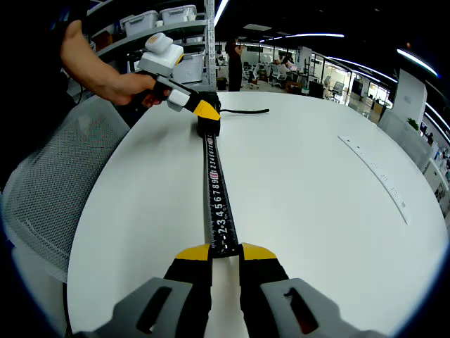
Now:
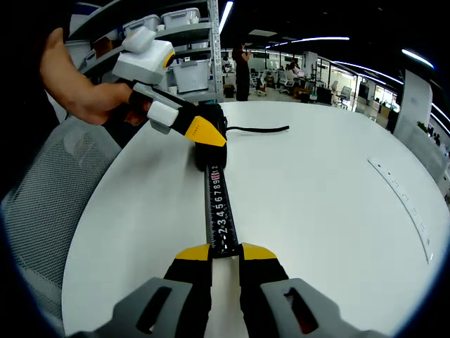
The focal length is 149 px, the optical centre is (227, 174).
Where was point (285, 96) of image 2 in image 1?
[277, 89]
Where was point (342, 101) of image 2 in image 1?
[334, 96]
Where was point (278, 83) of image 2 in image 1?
[271, 76]
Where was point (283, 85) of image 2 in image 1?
[276, 79]
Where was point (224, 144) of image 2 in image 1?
[217, 116]
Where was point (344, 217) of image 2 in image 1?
[307, 167]
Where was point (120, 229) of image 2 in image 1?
[137, 175]
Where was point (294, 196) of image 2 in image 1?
[267, 151]
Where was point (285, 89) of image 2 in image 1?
[277, 83]
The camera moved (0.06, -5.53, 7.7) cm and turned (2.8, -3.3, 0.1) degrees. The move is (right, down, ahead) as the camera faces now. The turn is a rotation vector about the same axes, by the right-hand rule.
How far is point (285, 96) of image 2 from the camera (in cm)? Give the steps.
In image 1: (277, 89)
Lens distortion: too large to triangulate
Estimated depth ≈ 387.0 cm
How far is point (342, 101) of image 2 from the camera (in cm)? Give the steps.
In image 1: (334, 96)
Lens distortion: too large to triangulate
Estimated depth ≈ 347.6 cm
